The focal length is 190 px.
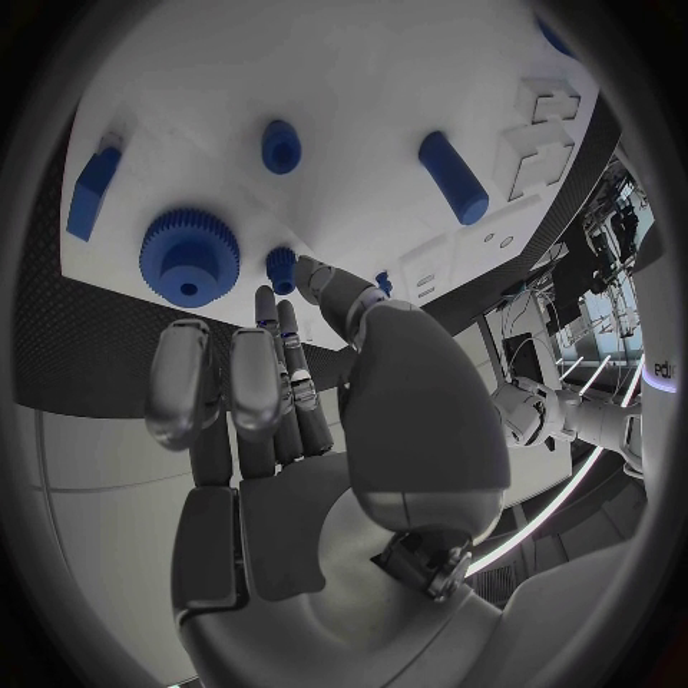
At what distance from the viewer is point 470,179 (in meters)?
0.061

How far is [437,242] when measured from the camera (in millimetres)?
166

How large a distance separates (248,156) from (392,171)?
0.077 metres

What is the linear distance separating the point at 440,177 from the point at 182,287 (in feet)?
0.478

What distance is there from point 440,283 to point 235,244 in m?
0.256

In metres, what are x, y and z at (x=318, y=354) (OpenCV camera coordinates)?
(-0.040, 0.018, 0.404)

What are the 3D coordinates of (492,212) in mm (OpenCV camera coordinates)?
(152, -104, 138)

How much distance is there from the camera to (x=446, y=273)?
22.7cm

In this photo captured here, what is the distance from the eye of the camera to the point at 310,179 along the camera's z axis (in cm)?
8.8

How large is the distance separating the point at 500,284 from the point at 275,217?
0.577 meters

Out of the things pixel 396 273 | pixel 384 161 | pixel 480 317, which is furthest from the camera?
pixel 480 317

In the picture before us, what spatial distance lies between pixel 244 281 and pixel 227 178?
0.077 meters

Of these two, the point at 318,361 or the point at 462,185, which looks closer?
the point at 462,185

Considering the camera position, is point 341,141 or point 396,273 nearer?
point 341,141

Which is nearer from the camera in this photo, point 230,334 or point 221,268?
point 221,268

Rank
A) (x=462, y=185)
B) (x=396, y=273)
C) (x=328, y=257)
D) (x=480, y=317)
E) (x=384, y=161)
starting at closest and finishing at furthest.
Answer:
(x=462, y=185)
(x=384, y=161)
(x=328, y=257)
(x=396, y=273)
(x=480, y=317)

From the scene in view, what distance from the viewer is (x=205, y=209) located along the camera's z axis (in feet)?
0.261

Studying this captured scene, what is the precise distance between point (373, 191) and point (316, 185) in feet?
0.120

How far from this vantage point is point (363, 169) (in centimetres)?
8.9

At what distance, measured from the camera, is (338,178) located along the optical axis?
0.092 meters

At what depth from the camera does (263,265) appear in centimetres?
13.5

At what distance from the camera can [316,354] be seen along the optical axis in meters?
0.397

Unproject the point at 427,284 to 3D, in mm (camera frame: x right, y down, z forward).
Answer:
(119, -64, 237)
